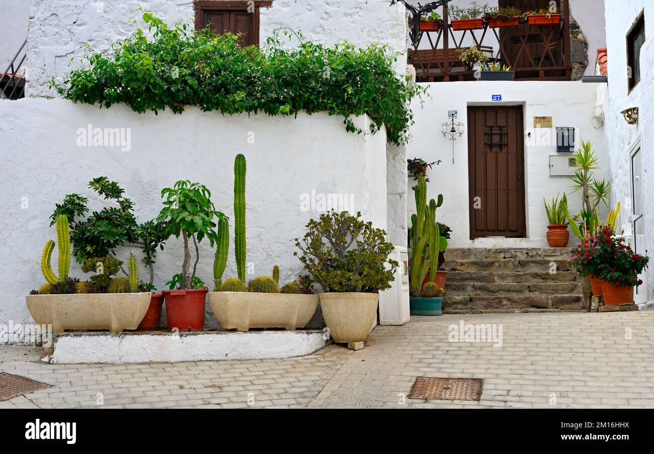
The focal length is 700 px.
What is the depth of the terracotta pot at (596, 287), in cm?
963.3
